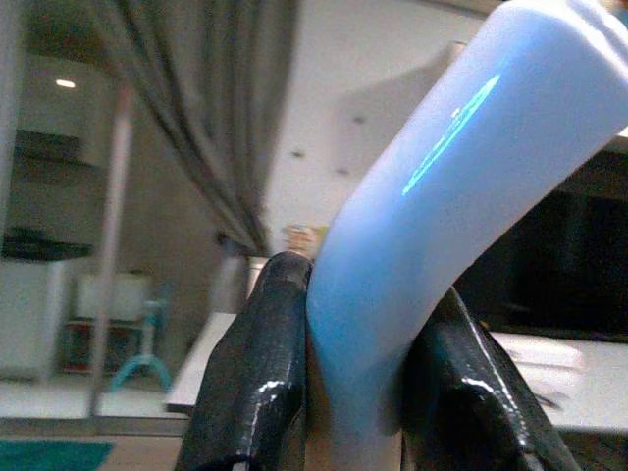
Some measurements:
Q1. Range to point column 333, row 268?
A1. approx. 6.4 cm

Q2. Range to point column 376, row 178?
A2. approx. 6.3 cm

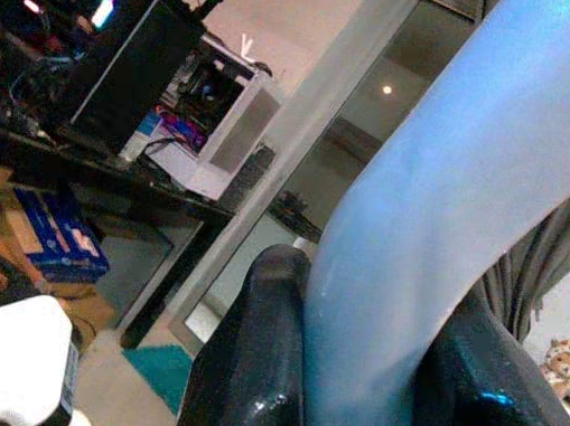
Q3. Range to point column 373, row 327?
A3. approx. 6.3 cm

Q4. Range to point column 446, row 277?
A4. approx. 6.0 cm

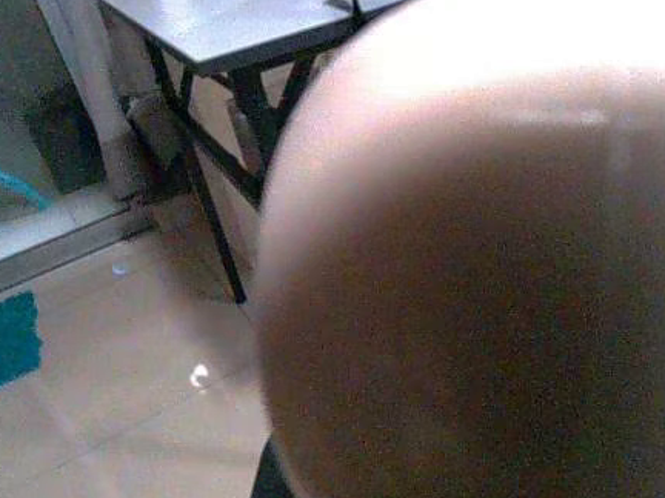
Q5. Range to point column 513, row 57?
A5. approx. 5.0 cm

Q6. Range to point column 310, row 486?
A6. approx. 6.4 cm

